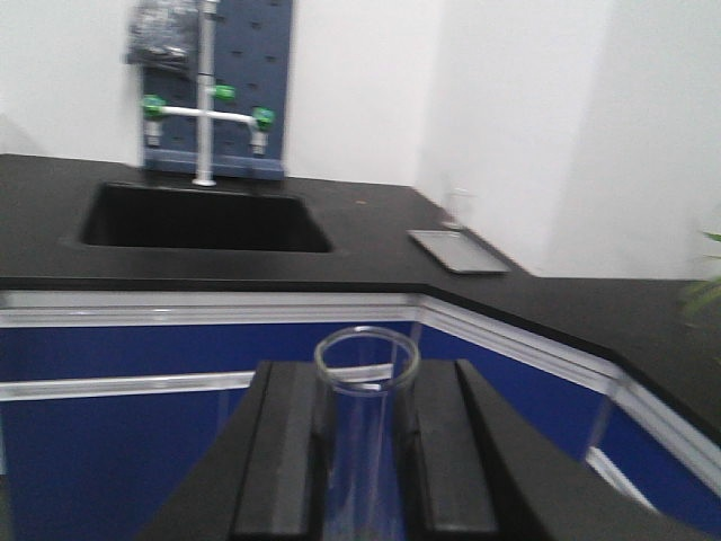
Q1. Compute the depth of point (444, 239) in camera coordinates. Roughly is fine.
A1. 135 cm.

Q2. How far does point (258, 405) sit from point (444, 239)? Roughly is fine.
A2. 127 cm.

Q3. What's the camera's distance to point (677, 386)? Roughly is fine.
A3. 88 cm.

